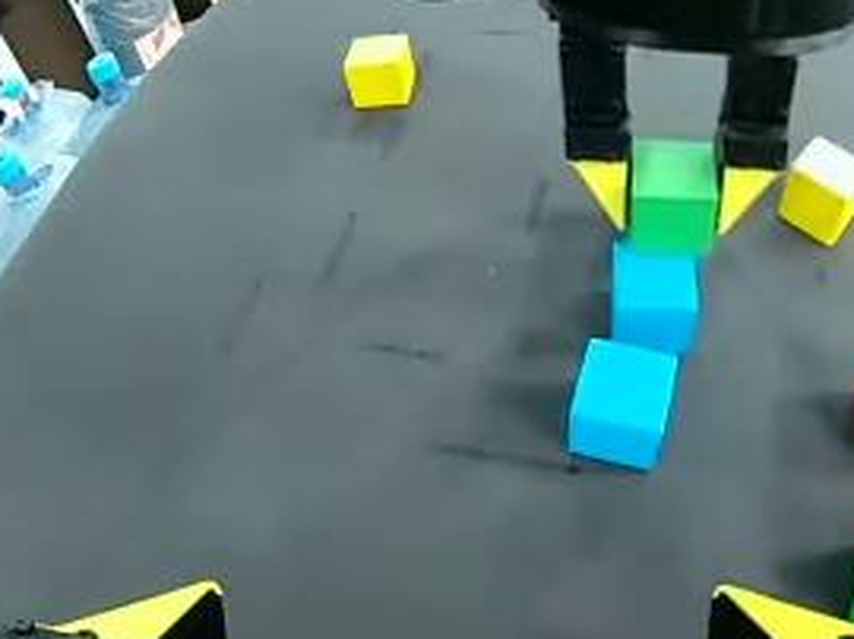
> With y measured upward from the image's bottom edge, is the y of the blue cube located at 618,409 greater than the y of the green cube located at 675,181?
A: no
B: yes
A: no
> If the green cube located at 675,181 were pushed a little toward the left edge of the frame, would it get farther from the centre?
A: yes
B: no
B: no
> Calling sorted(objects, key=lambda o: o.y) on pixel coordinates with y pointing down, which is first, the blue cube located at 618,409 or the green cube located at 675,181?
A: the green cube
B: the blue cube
A: the green cube
